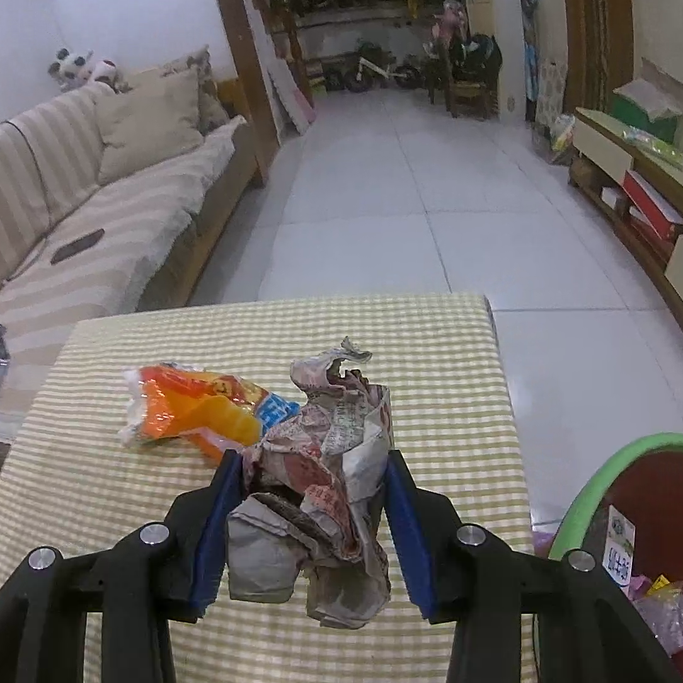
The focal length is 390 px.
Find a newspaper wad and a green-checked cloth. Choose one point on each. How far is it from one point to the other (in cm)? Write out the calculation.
Newspaper wad: at (311, 509), depth ≈ 9.5 cm
Green-checked cloth: at (269, 682), depth ≈ 19.5 cm
Offset across the image ≈ 17.8 cm
Depth offset = 19.5 - 9.5 = 10.0 cm
Straight-line distance = √(offset across the image² + depth offset²) = √(17.8² + 10.0²) = 20.4 cm
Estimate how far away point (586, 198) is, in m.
1.339
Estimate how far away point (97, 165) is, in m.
1.249
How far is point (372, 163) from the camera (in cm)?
181.5
